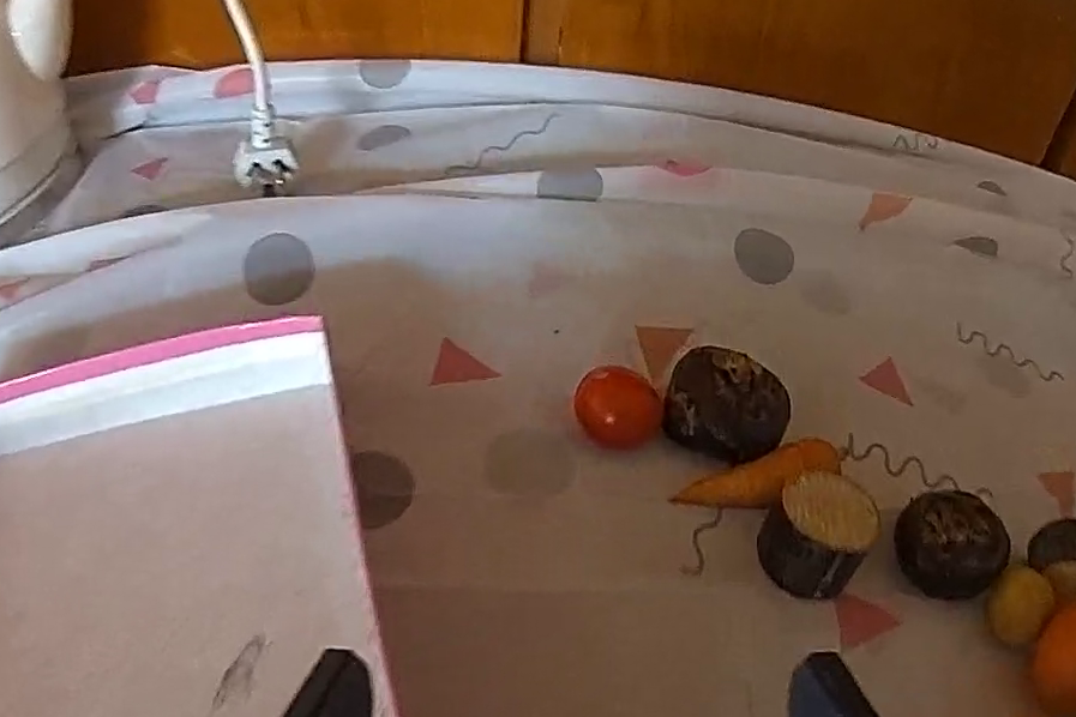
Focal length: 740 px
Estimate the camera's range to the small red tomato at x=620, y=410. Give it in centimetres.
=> 25.1
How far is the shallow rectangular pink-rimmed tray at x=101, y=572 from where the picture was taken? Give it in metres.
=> 0.199
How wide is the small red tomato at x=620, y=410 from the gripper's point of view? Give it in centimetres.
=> 3.1
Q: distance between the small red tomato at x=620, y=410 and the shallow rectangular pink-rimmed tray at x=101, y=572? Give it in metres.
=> 0.183
